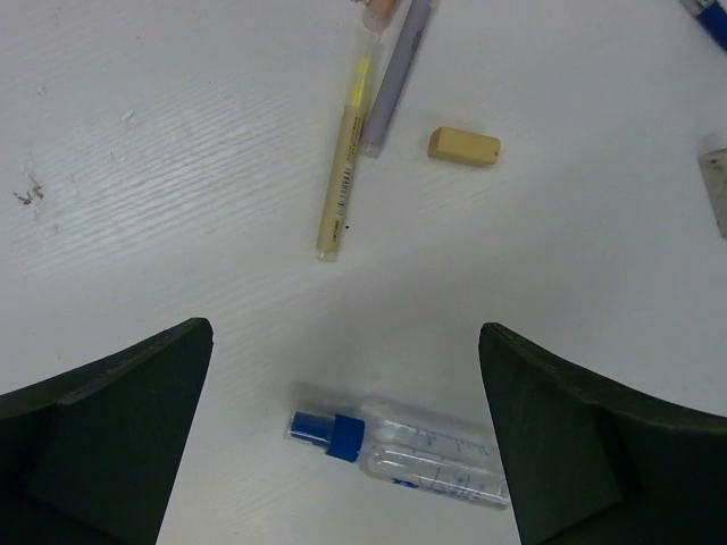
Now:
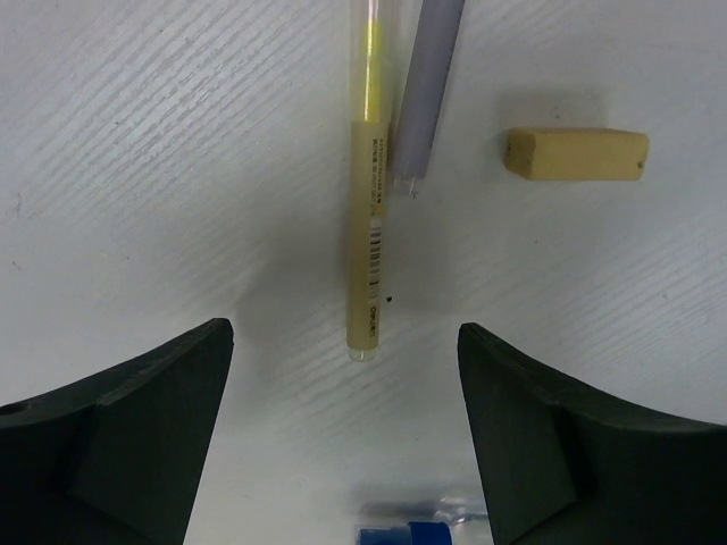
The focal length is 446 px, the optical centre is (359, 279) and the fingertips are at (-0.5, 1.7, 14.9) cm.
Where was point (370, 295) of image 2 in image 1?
[337, 211]
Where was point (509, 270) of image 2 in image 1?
[425, 219]
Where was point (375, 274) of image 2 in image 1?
[343, 198]
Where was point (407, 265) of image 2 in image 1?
[362, 203]
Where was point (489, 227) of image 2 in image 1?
[414, 189]
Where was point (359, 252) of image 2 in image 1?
[335, 180]
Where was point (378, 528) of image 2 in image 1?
[310, 412]
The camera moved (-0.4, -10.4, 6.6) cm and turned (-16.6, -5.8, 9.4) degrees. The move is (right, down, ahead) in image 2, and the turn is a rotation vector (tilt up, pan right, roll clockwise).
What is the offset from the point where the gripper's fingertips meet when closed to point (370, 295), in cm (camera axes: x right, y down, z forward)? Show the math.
Same point in image 1: (337, 211)
Lens distortion: small
Corrected for the turn = (337, 211) rotated by (16.6, 5.8, -9.4) degrees = (359, 70)
Shift in y = 70 − 295 = -225 px
Pixels from centre = 70 − 279 = -209 px
Depth = (focal length × move down − pixels from centre × move ahead) / shift = (446 × (-10.4) − (-209) × 6.6) / (-225) = (-4638.4 − (-1379.4)) / (-225) = -3259 / (-225) = 14.5 cm
Right of the camera = (x − centre x) × depth / focal length = (370 − 359) × 14.5 / 446 = 0.4 cm
Down from the camera = (y − centre y) × depth / focal length = (295 − 279) × 14.5 / 446 = 0.5 cm
Offset = (right, down, depth) − fingertips = (0.4, 0.5, 14.5) − (-0.5, 1.7, 14.9) = (0.9, -1.2, -0.4) cm
Would the fingertips close on that exact spot? maybe
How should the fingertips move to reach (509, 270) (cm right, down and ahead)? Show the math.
Same point in image 1: (425, 219)
Lens distortion: small
Corrected for the turn = (425, 219) rotated by (16.6, 5.8, -9.4) degrees = (457, 60)
Shift in y = 60 − 270 = -210 px
Pixels from centre = 60 − 279 = -219 px
Depth = (focal length × move down − pixels from centre × move ahead) / shift = (446 × (-10.4) − (-219) × 6.6) / (-210) = (-4638.4 − (-1445.4)) / (-210) = -3193 / (-210) = 15.2 cm
Right of the camera = (x − centre x) × depth / focal length = (509 − 359) × 15.2 / 446 = 5.1 cm
Down from the camera = (y − centre y) × depth / focal length = (270 − 279) × 15.2 / 446 = -0.3 cm
Offset = (right, down, depth) − fingertips = (5.1, -0.3, 15.2) − (-0.5, 1.7, 14.9) = (5.6, -2.0, 0.3) cm
Would the fingertips close on that exact spot? no
